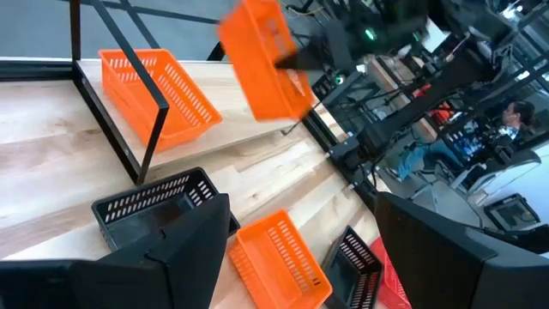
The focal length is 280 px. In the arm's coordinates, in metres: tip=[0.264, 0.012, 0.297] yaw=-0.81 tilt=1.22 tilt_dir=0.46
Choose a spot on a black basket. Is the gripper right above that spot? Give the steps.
Black basket: at (132, 213)
Spot straight below the gripper: below the image
Error right in the image ≈ -0.018 m
Error up in the image ≈ 0.136 m
Image right, in the arm's axes = (cos(yaw), sin(yaw)) = (cos(-0.81), sin(-0.81)) = (0.689, -0.724)
Image up, in the arm's axes = (-sin(yaw), cos(yaw)) = (0.724, 0.689)
Move = error right × image right + error up × image up = -0.018 × (0.689, -0.724) + 0.136 × (0.724, 0.689) = (0.086, 0.107) m
Goal = tip + move = (0.264, 0.012) + (0.086, 0.107) = (0.350, 0.119) m
Distance to move = √(0.086² + 0.107²) = 0.137 m
Lined up (within 0.02 m)? 0.137 ≥ 0.02, so no
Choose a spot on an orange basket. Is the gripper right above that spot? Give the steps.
Orange basket: at (286, 282)
Spot straight below the gripper: below the image
Error right in the image ≈ 0.246 m
Error up in the image ≈ 0.105 m
Image right, in the arm's axes = (cos(yaw), sin(yaw)) = (cos(-0.81), sin(-0.81)) = (0.689, -0.724)
Image up, in the arm's axes = (-sin(yaw), cos(yaw)) = (0.724, 0.689)
Move = error right × image right + error up × image up = 0.246 × (0.689, -0.724) + 0.105 × (0.724, 0.689) = (0.246, -0.106) m
Goal = tip + move = (0.264, 0.012) + (0.246, -0.106) = (0.510, -0.094) m
Distance to move = √(0.246² + (-0.106)²) = 0.268 m
Lined up (within 0.02 m)? 0.268 ≥ 0.02, so no
